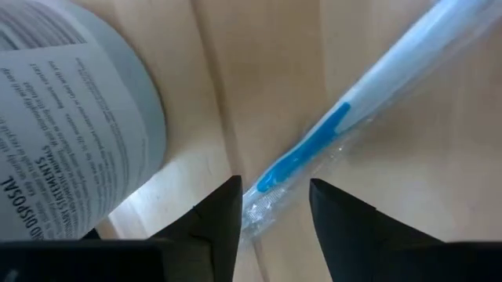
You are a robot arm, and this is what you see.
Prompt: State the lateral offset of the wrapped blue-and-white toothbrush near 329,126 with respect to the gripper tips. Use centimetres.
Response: 1.7 centimetres to the right

